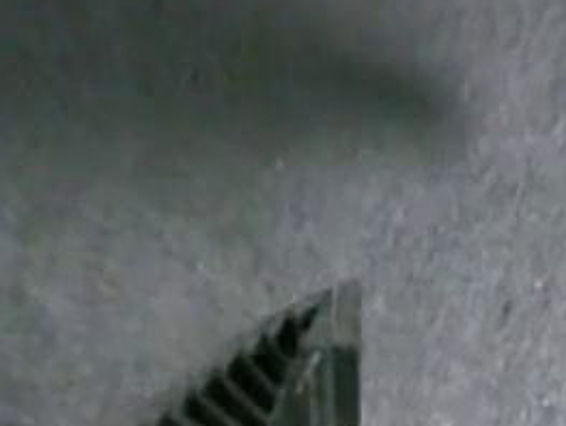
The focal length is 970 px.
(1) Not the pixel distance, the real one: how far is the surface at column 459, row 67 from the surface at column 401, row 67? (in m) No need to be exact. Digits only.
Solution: 0.01
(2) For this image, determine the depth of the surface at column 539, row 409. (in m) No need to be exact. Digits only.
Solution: 0.16
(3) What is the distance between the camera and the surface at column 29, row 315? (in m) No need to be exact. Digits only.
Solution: 0.17
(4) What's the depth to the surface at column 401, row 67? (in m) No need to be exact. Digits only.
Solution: 0.16
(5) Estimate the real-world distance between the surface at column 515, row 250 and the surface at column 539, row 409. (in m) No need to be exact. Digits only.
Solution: 0.03
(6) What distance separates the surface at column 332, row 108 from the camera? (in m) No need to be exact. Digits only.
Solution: 0.16
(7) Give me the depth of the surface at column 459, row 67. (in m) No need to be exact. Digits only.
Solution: 0.16
